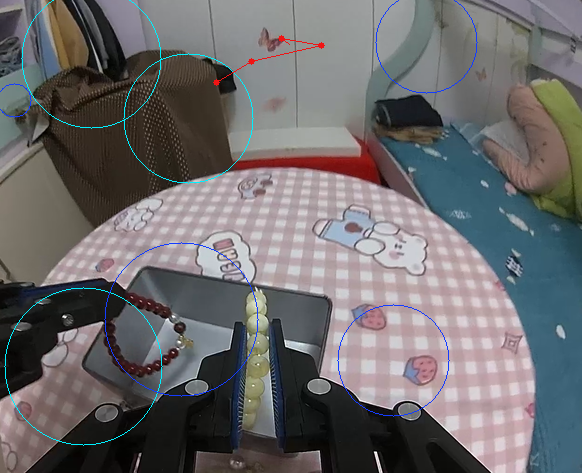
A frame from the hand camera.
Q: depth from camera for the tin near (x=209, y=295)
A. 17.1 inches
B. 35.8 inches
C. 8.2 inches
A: C. 8.2 inches
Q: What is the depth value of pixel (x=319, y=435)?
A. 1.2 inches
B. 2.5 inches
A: B. 2.5 inches
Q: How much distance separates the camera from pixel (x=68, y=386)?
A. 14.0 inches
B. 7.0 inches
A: B. 7.0 inches
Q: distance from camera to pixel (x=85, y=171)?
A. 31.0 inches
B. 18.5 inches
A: A. 31.0 inches
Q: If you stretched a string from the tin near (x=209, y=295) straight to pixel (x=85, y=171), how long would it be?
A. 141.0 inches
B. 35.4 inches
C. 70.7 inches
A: B. 35.4 inches
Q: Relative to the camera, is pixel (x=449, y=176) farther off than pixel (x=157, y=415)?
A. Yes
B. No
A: A. Yes
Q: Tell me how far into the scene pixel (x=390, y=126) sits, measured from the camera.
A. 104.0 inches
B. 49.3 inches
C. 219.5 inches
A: B. 49.3 inches
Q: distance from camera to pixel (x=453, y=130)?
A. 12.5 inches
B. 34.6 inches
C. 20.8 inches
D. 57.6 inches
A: D. 57.6 inches
